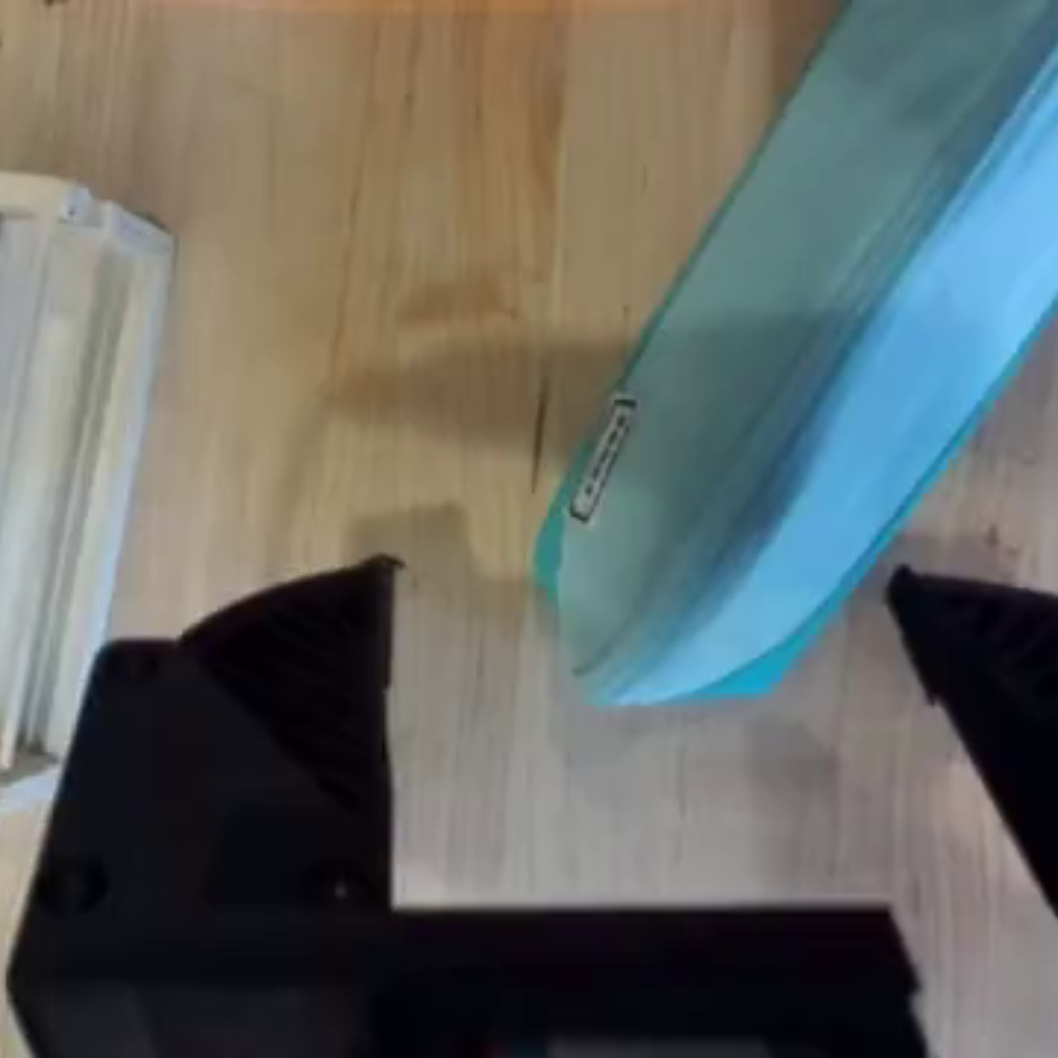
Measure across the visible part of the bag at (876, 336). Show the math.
Physical span ≈ 7.7 cm
Endpoints: (706, 232), (986, 404)
Apparent span = √((986 − 706)² + (404 − 232)²) = 329 px
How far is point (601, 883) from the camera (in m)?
0.319
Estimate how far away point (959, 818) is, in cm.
29.6
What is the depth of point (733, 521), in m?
0.220
